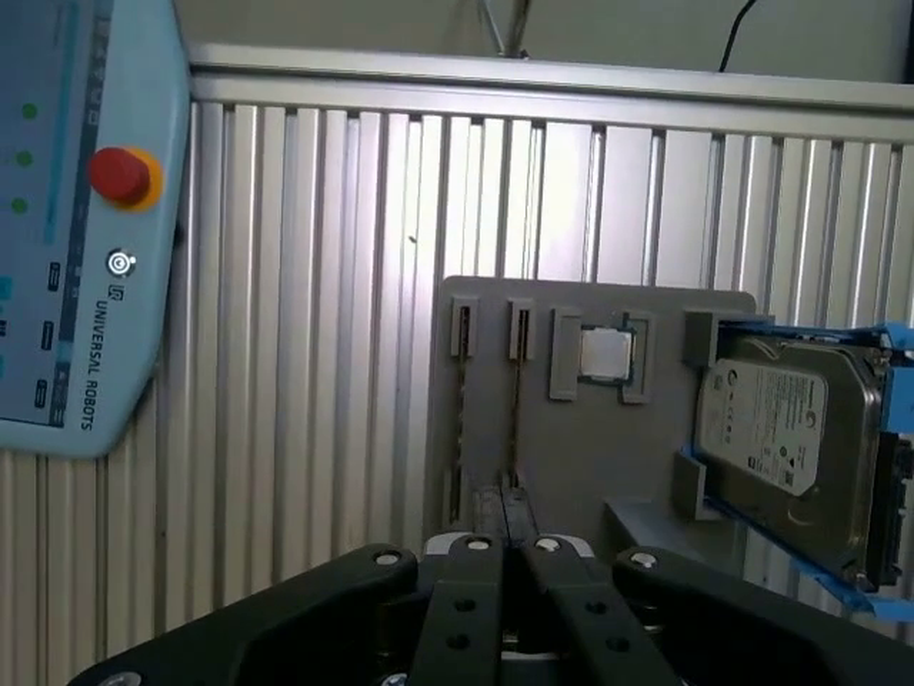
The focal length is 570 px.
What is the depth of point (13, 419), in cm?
34.4
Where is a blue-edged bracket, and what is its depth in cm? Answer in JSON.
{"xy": [779, 428], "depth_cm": 28.0}
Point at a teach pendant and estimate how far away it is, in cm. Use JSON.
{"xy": [73, 216], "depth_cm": 33.2}
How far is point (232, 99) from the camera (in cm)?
35.4
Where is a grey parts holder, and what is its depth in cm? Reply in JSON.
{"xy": [600, 442], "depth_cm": 37.1}
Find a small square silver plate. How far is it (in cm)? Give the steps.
Pixel: (606, 356)
Opposite edges: (605, 382), (608, 328)
Size in pixels = √((608 - 605)² + (382 - 328)²) = 54 px
Real size ≈ 3.5 cm
Depth = focal length · real size / size in pixels = 570 · 3.5 / 54 = 36.9 cm
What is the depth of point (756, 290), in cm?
37.3
